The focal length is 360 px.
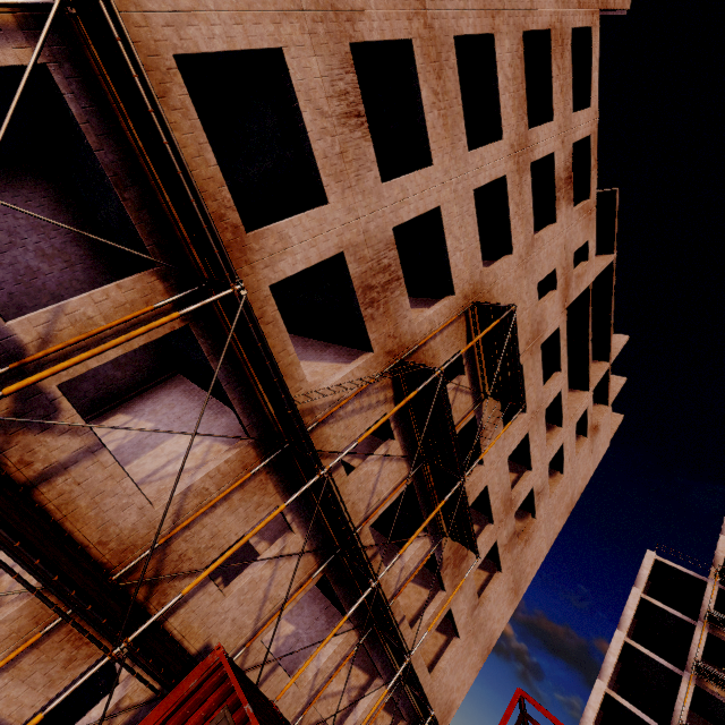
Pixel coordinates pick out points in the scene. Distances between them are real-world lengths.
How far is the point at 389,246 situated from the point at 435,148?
329 centimetres

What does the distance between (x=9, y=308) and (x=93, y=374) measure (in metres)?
2.93

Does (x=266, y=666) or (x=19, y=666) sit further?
(x=266, y=666)

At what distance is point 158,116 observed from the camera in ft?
15.5

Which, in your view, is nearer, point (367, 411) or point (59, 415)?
point (59, 415)

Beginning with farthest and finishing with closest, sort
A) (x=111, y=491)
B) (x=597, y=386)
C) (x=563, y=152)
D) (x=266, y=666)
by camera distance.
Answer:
(x=597, y=386)
(x=563, y=152)
(x=266, y=666)
(x=111, y=491)

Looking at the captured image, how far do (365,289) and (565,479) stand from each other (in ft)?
71.7

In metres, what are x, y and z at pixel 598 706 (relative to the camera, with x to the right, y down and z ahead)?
(16.00, 23.30, 24.56)

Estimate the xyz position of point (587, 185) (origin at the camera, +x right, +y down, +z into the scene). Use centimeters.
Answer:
(1125, -887, 1814)

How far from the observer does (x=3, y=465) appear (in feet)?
17.9

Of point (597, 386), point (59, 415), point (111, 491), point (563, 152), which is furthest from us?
point (597, 386)

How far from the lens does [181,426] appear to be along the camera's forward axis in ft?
34.3

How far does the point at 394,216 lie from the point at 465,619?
1833 cm

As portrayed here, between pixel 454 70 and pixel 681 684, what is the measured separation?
38028 millimetres

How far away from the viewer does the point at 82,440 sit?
19.8 feet

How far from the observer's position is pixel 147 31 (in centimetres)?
566

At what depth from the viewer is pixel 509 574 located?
66.2 feet

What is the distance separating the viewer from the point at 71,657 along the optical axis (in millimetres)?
6520

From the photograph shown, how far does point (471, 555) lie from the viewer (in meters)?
16.7

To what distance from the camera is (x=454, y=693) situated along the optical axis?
18.1 meters

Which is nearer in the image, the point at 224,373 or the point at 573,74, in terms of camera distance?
the point at 224,373

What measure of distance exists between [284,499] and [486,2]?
49.7ft

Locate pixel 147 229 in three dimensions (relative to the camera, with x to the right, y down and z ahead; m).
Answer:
(-3.63, -2.25, 6.12)
